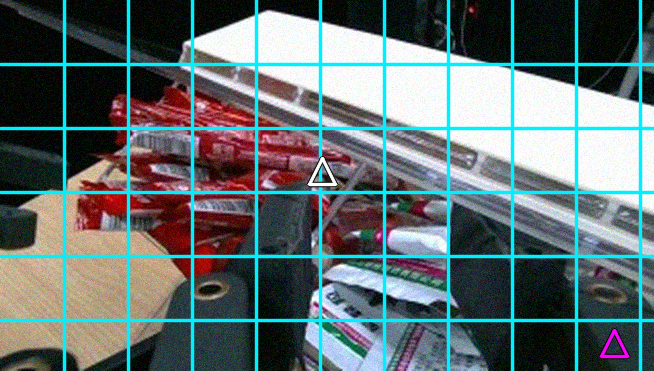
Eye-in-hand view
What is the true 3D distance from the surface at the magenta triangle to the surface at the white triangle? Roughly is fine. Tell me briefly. I get 17 centimeters.
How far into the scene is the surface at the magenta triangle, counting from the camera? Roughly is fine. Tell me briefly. Close to 6 centimeters.
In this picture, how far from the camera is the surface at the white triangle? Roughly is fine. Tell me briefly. It's about 22 centimeters away.
